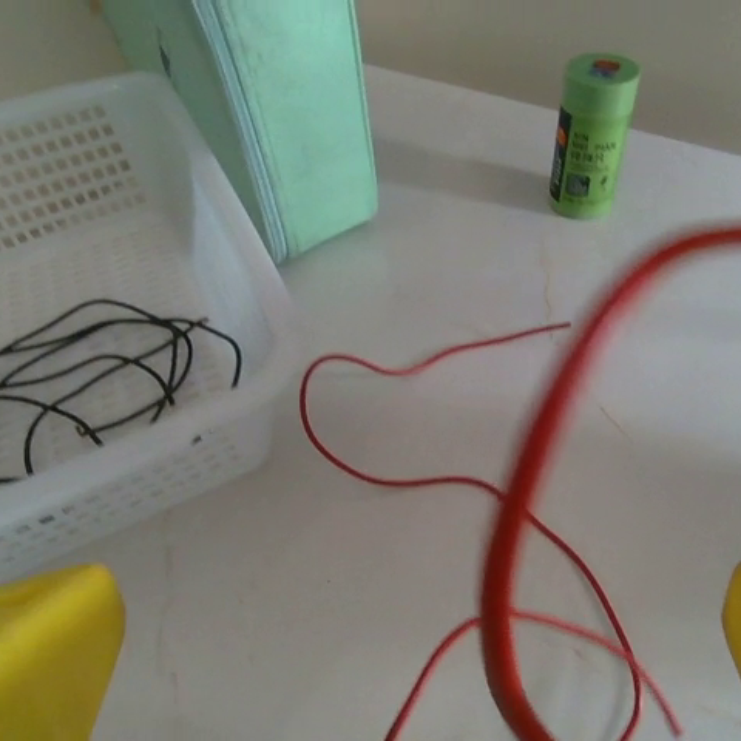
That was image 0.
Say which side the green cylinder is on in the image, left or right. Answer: Right
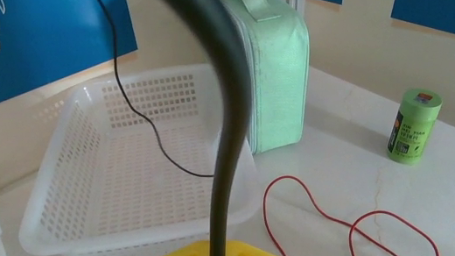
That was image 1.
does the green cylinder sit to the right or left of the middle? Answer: Right
